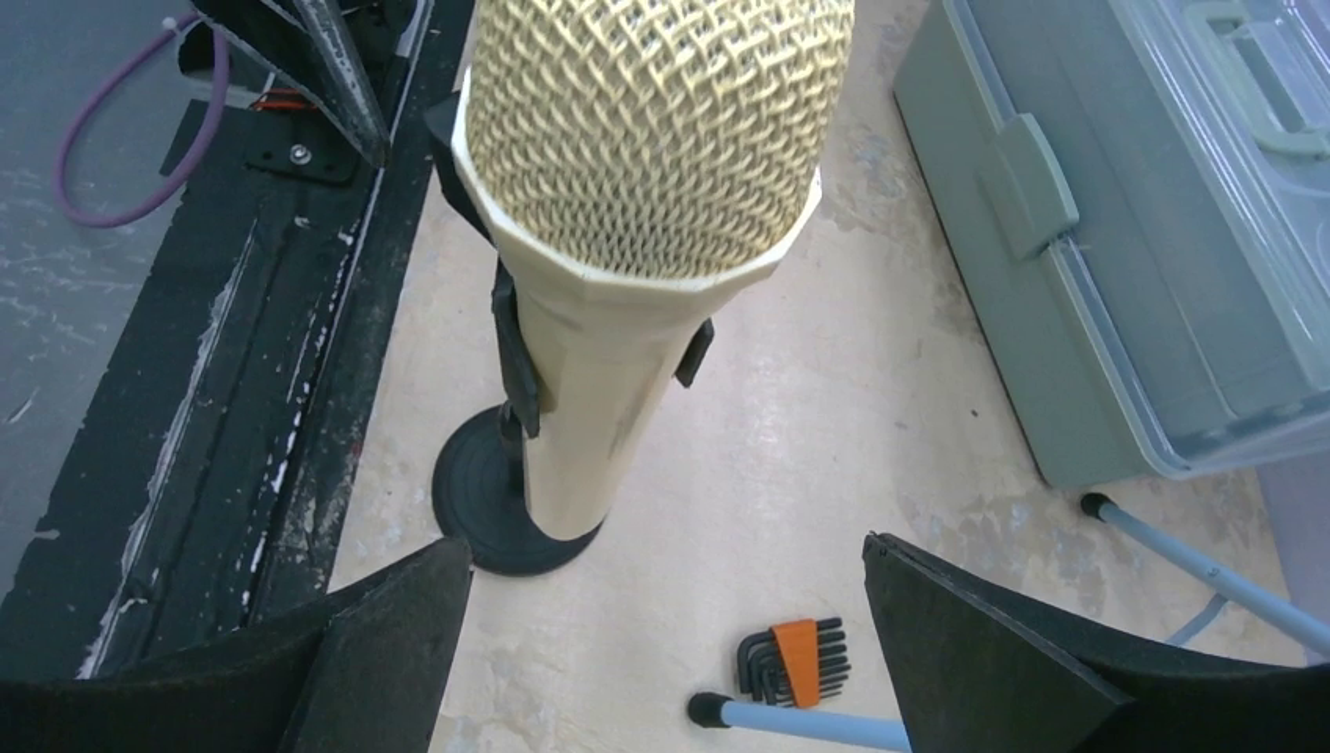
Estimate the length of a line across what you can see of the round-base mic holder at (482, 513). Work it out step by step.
Actual span ≈ 10.3 cm
Opposite edges: (451, 437), (551, 570)
Apparent span = √((551 − 451)² + (570 − 437)²) = 166 px
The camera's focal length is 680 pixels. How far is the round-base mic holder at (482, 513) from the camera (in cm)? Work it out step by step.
Distance = focal length × actual span / apparent span = 680 × 10.3 / 166 = 42.2 cm
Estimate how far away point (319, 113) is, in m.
0.482
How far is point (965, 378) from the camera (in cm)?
53.9
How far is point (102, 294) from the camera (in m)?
0.413
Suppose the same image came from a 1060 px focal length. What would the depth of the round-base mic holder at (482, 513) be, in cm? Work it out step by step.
Distance = focal length × actual span / apparent span = 1060 × 10.3 / 166 = 65.8 cm
